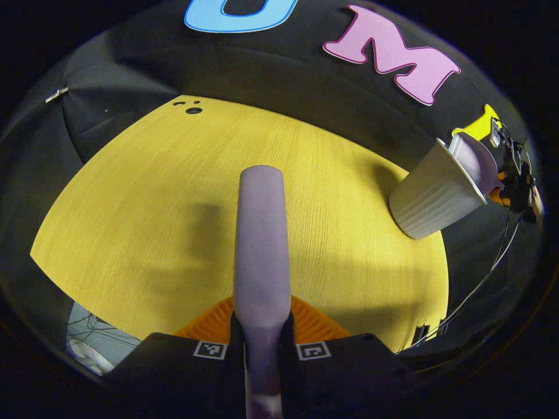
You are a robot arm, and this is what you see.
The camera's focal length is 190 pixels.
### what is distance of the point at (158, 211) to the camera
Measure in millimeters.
Around 274 millimeters.

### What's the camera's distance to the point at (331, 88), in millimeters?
That's 424 millimeters.

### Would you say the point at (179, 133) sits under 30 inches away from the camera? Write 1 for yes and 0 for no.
1

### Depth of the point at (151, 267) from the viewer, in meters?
It's about 0.219 meters away.

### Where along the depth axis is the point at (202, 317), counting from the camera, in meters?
About 0.089 meters.

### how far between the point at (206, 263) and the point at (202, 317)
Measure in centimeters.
Approximately 17.6 centimeters.

